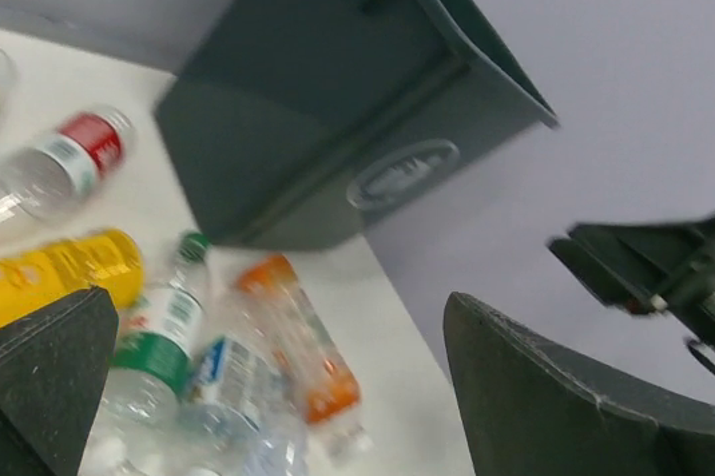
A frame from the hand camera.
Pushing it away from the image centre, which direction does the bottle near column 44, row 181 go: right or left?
Left.
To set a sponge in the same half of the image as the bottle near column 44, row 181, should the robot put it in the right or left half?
Left.
